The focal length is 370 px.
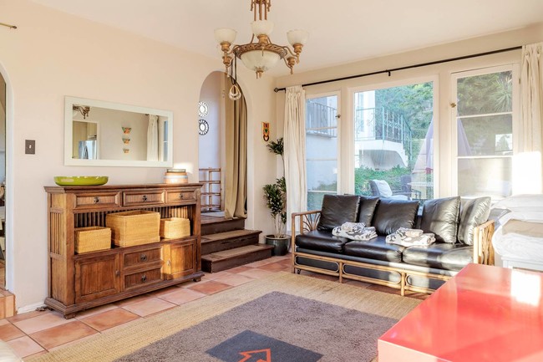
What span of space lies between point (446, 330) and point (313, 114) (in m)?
4.56

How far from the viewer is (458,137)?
4238 mm

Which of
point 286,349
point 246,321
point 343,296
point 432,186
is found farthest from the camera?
point 432,186

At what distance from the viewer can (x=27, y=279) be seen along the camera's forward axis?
3.21 metres

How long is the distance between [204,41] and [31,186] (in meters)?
2.35

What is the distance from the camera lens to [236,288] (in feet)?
12.4

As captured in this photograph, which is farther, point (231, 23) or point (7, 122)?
point (231, 23)

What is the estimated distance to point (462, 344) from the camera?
1.04 m

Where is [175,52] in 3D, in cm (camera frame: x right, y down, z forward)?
(-114, -152, 436)

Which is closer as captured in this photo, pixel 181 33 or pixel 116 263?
pixel 116 263

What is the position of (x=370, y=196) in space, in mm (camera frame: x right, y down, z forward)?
(1221, 196, 4543)

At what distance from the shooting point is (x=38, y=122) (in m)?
3.25

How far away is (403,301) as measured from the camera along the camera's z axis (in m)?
3.35

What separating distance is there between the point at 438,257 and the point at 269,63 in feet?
7.32

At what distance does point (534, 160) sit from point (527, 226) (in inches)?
57.8

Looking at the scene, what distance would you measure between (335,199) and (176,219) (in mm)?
1945

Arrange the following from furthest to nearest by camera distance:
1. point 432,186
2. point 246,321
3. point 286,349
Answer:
point 432,186
point 246,321
point 286,349

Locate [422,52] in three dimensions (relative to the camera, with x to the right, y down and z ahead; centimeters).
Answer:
(182, -156, 446)

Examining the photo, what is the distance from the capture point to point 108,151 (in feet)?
12.2

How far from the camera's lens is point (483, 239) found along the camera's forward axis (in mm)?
3086

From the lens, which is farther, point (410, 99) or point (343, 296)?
point (410, 99)

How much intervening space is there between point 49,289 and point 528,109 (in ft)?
15.9

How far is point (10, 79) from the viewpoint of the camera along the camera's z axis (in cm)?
309
